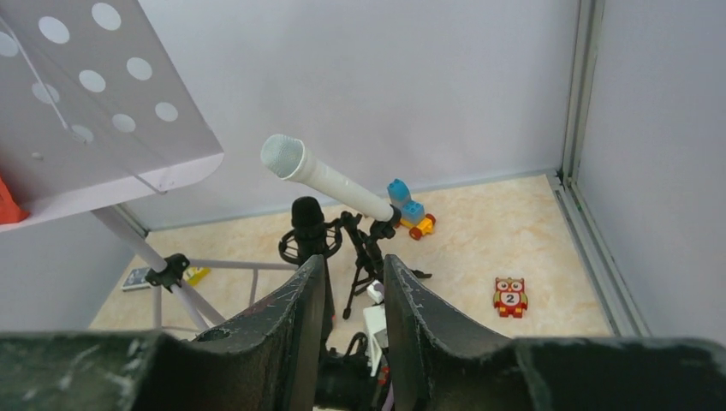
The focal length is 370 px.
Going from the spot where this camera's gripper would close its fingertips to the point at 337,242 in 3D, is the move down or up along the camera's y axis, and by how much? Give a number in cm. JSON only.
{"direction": "down", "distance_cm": 3.3}

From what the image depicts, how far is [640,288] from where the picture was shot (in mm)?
586

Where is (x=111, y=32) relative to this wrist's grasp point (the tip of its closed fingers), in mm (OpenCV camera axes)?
(-199, -162, 146)

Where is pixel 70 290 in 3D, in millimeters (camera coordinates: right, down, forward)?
(-739, 209, 924)

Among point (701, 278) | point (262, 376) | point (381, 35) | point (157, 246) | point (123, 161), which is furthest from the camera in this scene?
point (157, 246)

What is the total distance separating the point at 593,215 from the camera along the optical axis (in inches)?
29.24

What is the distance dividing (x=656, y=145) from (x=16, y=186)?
76.2 cm

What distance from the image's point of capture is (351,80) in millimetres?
757

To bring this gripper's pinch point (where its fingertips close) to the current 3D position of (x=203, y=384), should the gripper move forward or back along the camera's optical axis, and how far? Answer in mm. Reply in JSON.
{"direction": "back", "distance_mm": 111}

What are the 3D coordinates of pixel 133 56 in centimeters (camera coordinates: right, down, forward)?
(-19.4, -12.8, 30.9)

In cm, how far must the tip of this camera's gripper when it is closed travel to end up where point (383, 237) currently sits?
41.8

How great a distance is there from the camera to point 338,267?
31.97 inches

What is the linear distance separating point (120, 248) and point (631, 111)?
125.8 cm

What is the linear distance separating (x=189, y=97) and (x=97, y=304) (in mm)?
922

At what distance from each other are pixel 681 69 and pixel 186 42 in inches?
31.58

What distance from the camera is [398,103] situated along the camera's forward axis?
0.784m

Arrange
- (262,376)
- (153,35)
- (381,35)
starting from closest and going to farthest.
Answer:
(262,376) < (153,35) < (381,35)

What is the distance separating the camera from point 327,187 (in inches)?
17.94

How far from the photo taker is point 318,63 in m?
0.739

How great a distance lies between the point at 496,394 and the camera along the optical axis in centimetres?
3.6

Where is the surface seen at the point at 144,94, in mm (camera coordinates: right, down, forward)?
(-198, -103, 332)

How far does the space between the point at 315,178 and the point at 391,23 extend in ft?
1.312

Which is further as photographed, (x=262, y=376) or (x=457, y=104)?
(x=457, y=104)

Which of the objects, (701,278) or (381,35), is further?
(381,35)

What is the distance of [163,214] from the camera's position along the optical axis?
1.105 m

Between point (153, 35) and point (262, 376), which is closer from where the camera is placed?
point (262, 376)

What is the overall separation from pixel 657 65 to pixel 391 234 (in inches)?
16.15
